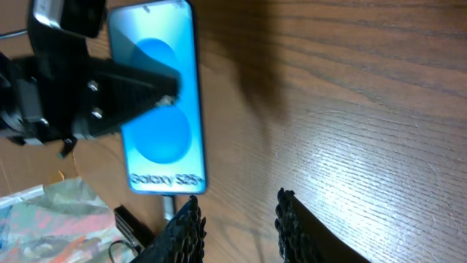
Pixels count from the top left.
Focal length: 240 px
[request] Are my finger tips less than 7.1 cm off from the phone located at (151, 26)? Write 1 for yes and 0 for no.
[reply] 0
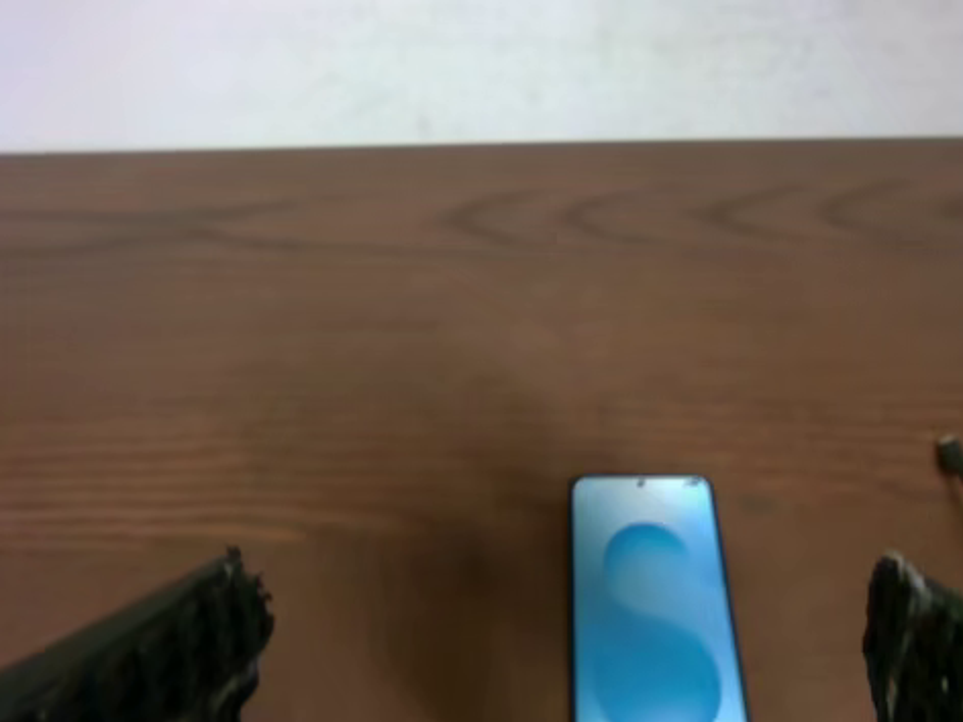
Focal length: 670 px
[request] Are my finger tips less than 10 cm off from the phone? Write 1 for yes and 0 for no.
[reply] 0
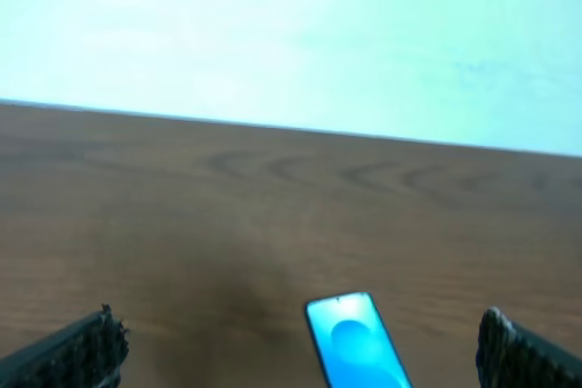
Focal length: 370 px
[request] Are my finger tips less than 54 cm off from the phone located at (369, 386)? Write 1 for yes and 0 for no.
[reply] 1
